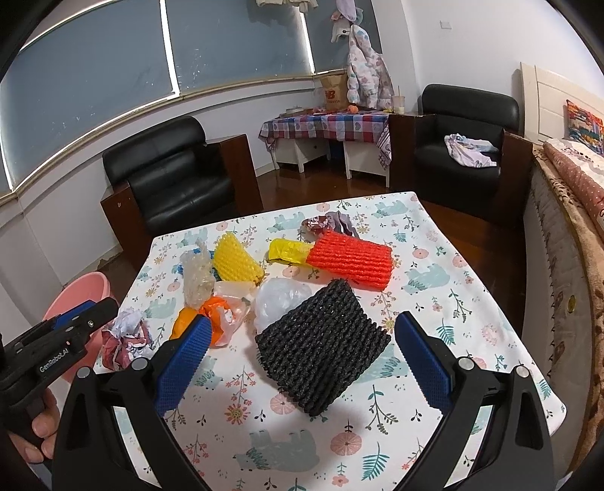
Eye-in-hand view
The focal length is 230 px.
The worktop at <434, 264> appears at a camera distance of 26 centimeters.
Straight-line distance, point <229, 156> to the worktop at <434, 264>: 123 centimeters.
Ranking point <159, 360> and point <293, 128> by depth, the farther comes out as point <293, 128>.
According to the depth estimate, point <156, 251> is 38 centimeters from the camera.
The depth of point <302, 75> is 208 centimeters.
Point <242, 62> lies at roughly 158 centimeters from the camera.
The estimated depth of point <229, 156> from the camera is 119 centimeters.
